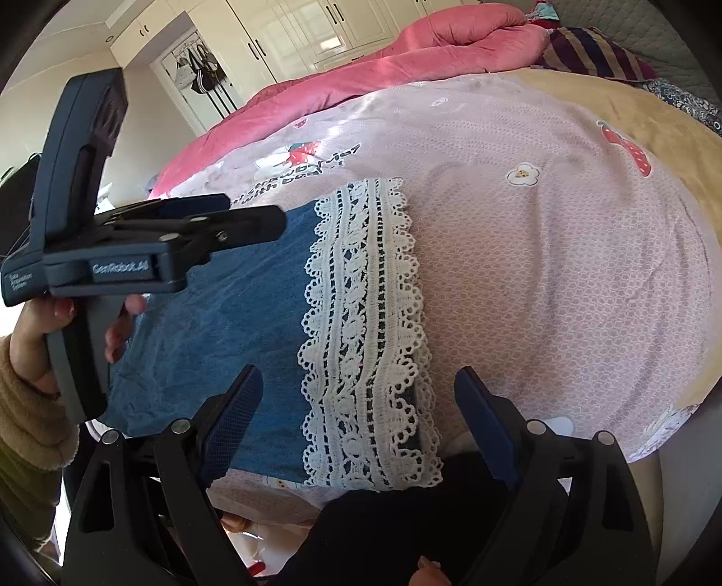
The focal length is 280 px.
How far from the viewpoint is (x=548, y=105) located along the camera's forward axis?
8.68 inches

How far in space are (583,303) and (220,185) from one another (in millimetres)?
657

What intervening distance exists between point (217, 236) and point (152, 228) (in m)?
0.030

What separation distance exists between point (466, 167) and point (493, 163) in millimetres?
26

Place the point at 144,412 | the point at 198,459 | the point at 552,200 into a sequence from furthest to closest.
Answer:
the point at 144,412, the point at 552,200, the point at 198,459

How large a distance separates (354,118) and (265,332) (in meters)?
0.459

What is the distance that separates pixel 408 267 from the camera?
0.137 m

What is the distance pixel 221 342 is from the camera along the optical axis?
0.186 meters

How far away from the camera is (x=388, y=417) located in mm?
103

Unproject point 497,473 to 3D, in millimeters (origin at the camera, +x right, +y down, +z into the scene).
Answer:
(42, 53, 62)

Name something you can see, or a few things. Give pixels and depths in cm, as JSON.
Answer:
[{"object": "pants", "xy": [235, 325], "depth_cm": 18.8}]

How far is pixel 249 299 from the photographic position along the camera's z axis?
19.3cm

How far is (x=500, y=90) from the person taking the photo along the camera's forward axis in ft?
1.041

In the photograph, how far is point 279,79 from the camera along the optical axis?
1975 millimetres

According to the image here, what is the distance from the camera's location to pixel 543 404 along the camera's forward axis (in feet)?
0.328

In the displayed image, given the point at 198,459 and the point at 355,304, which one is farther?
the point at 355,304

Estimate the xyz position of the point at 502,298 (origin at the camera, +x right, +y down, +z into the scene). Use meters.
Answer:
(0.074, 0.001, 0.128)

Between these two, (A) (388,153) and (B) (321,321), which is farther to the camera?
(A) (388,153)
